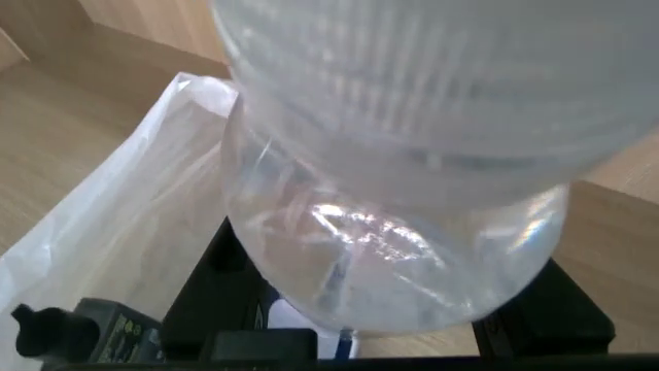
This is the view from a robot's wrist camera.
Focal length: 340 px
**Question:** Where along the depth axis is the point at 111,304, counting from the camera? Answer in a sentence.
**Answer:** The point at 111,304 appears at a camera distance of 25 centimetres.

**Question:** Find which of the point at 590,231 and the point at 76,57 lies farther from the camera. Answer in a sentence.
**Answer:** Depth comparison of the point at 590,231 and the point at 76,57: the farther is the point at 76,57.

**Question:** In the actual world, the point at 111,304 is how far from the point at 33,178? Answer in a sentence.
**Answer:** The direct distance between the point at 111,304 and the point at 33,178 works out to 34 centimetres.

